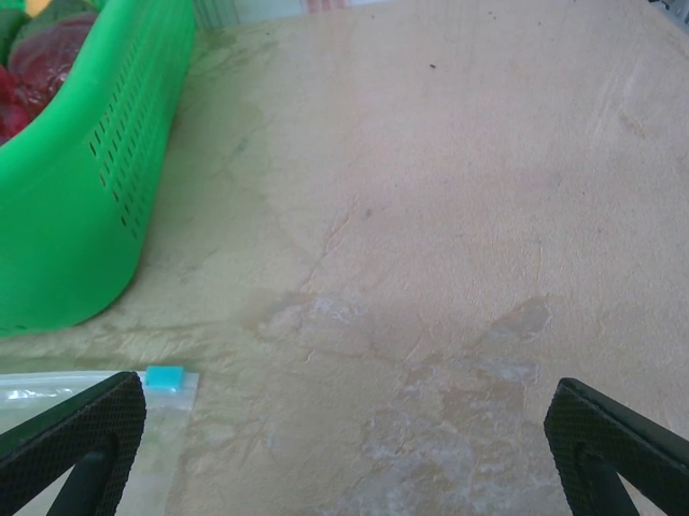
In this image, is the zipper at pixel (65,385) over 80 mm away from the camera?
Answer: Yes
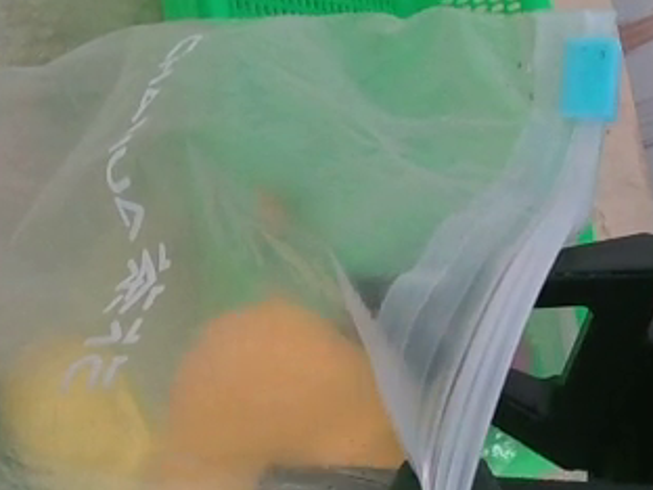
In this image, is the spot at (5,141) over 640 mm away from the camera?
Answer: No
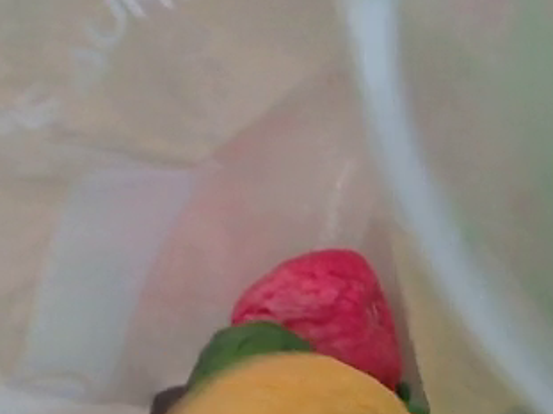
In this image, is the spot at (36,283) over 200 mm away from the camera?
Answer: Yes
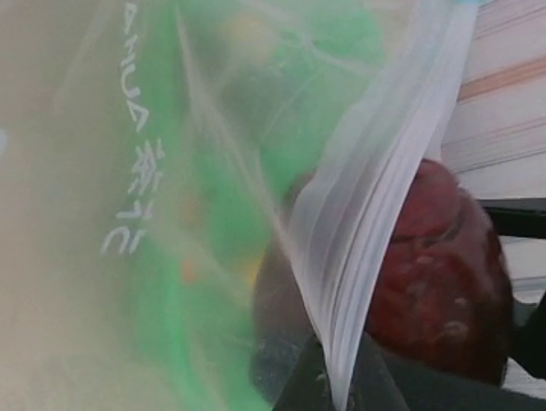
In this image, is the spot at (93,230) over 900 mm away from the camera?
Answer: No
